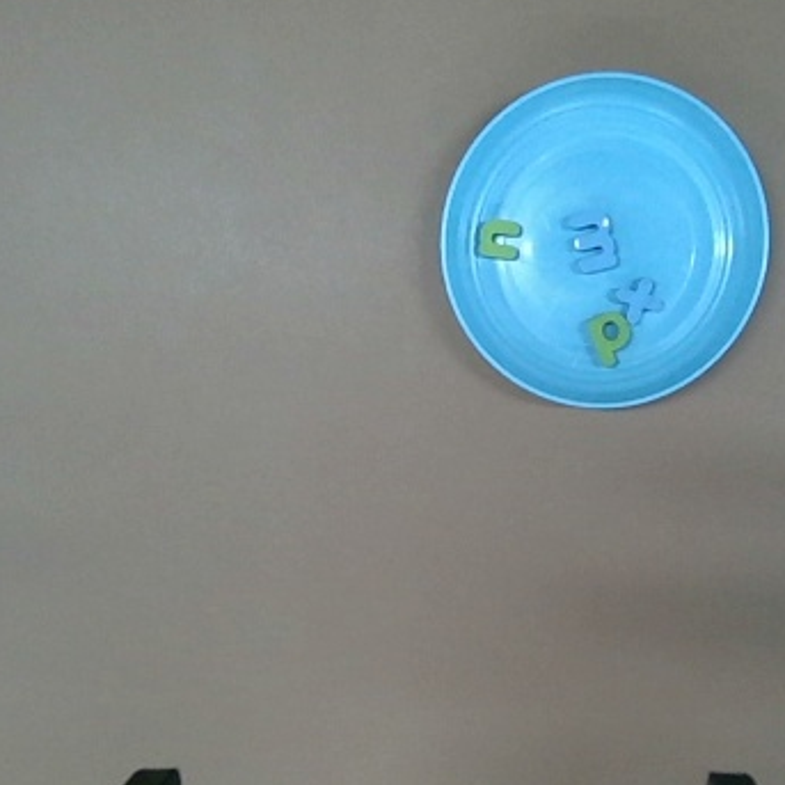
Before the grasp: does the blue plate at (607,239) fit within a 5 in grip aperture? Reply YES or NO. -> NO
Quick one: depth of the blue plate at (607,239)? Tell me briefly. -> The blue plate at (607,239) has a depth from the camera of 55.6 cm.
